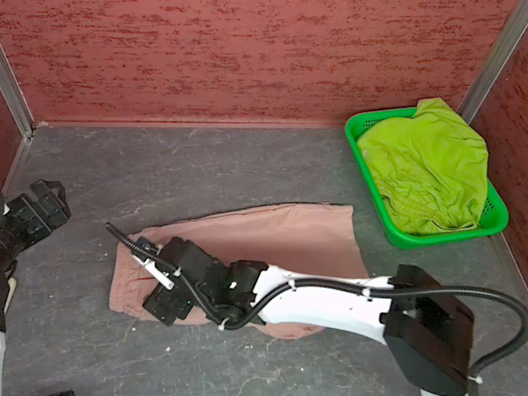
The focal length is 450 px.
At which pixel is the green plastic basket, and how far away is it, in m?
(357, 126), 1.130 m
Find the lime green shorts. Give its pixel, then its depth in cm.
(422, 166), 108.8 cm
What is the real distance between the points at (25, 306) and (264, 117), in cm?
74.5
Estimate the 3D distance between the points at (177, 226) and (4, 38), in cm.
60.5
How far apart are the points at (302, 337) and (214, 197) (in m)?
0.372
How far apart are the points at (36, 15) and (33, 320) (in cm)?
65.7
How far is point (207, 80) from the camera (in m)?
1.146
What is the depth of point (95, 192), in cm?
109.9
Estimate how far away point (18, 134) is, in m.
1.261
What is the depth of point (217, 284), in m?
0.648
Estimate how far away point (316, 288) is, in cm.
55.1
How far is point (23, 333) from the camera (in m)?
0.875
